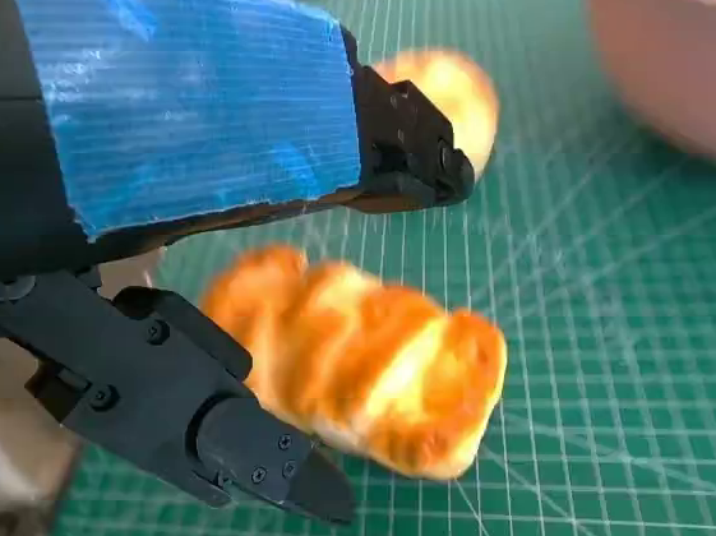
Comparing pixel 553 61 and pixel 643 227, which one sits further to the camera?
pixel 553 61

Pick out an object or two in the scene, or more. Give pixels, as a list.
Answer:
- braided bread [361, 357]

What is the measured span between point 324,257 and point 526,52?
19.3 centimetres

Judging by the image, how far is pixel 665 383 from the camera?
6.90 inches

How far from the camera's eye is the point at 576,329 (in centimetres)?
19.4

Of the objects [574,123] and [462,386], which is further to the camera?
[574,123]

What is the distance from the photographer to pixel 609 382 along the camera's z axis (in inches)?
7.04

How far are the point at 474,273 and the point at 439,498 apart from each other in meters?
0.095

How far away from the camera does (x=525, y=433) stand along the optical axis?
0.568 feet

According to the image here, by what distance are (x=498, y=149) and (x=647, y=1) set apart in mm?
99

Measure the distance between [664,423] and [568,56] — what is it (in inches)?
8.93

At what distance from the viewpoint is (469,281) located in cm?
21.7

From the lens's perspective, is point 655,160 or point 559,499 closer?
point 559,499

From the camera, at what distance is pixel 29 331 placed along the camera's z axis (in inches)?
2.59

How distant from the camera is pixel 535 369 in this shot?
187mm

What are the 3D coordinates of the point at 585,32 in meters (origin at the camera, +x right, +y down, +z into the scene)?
(0.143, -0.148, 0.316)

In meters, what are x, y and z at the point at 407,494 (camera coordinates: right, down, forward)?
(0.017, 0.077, 0.167)

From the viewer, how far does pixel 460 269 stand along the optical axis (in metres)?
0.221
